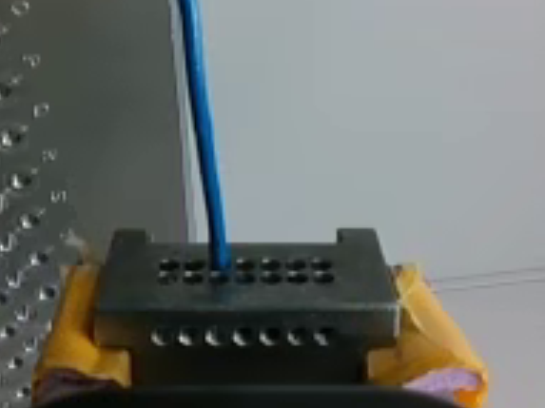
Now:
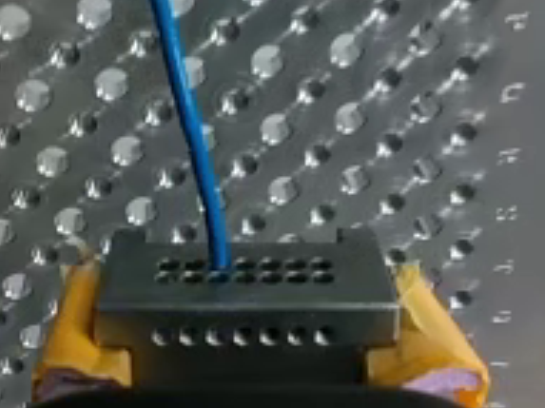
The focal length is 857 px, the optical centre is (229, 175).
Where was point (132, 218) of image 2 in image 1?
out of view
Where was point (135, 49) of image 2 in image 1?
out of view
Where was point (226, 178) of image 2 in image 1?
out of view
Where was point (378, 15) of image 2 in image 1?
out of view
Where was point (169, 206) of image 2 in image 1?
out of view
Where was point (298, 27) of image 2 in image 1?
out of view
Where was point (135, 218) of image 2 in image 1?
out of view
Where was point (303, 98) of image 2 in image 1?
out of view
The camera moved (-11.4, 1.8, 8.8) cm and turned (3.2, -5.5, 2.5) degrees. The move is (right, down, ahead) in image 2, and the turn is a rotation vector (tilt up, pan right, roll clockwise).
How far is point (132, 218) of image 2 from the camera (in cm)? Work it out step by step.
Same point in image 1: out of view, so can't triangulate
Estimated depth ≈ 24.0 cm
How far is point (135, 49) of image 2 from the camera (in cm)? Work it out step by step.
Same point in image 1: out of view, so can't triangulate
Estimated depth ≈ 21.3 cm
